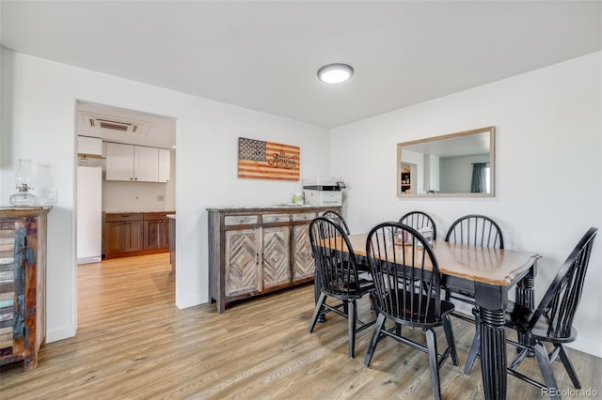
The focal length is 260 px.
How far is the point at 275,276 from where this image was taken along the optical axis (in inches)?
123

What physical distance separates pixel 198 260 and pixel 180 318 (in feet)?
2.06

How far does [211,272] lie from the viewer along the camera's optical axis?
9.78ft

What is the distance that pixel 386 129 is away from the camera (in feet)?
11.5

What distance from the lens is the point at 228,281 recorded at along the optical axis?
2.78 m

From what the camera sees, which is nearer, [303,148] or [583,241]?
[583,241]

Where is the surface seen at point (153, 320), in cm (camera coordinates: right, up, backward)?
(-143, -118, -254)

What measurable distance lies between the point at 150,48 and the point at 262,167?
1812 millimetres

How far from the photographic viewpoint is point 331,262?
2.12 meters

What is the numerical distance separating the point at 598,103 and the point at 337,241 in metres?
2.34

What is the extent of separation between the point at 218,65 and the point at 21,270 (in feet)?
6.90

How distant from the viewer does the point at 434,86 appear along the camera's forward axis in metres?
2.70

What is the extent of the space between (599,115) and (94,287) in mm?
5552

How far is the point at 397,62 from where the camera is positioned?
2232 mm

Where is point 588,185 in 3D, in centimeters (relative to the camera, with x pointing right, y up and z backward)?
(229, 12, -208)

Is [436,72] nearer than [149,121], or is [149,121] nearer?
[436,72]

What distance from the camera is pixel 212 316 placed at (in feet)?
8.63

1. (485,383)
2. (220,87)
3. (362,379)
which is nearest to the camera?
(485,383)

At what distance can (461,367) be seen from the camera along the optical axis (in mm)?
1830

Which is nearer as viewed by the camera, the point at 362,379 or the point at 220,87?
the point at 362,379

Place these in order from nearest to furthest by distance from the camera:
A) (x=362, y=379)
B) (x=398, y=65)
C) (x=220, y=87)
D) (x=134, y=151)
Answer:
(x=362, y=379) → (x=398, y=65) → (x=220, y=87) → (x=134, y=151)

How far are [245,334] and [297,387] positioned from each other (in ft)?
2.60

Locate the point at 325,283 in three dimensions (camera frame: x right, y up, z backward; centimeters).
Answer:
(20, -68, -213)
